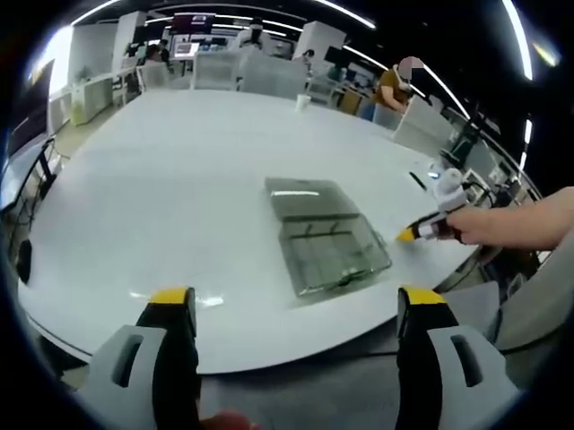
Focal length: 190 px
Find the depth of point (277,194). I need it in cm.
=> 35 cm
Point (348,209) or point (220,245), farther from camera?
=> point (348,209)
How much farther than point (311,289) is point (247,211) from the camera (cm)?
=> 7 cm
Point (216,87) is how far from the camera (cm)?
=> 149 cm
